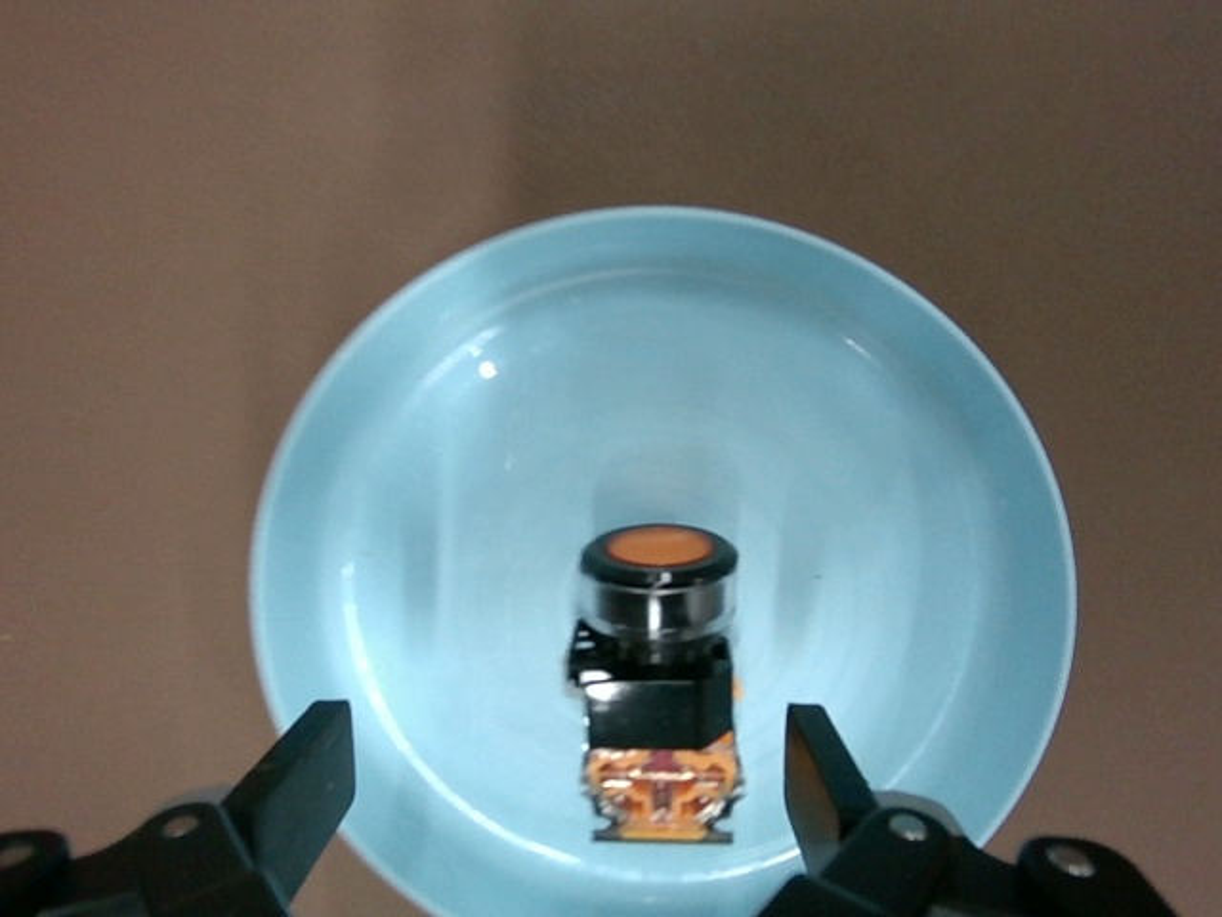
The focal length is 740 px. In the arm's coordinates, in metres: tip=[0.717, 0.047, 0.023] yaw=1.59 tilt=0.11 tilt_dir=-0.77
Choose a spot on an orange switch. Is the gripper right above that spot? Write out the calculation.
Orange switch: at (657, 667)
Going straight down, the gripper lands at: (581, 703)
Offset right in the image ≈ 0.019 m
Offset up in the image ≈ 0.020 m
Image right, in the arm's axes = (cos(yaw), sin(yaw)) = (cos(1.59), sin(1.59)) = (-0.019, 1.000)
Image up, in the arm's axes = (-sin(yaw), cos(yaw)) = (-1.000, -0.019)
Move = offset right · image right + offset up · image up = 0.019 · (-0.019, 1.000) + 0.020 · (-1.000, -0.019) = (-0.020, 0.019) m
Goal = tip + move = (0.717, 0.047) + (-0.020, 0.019) = (0.697, 0.066) m
Length of the move = √((-0.020)² + 0.019²) = 0.028 m
Lined up (within 0.02 m)? 0.028 ≥ 0.02, so no
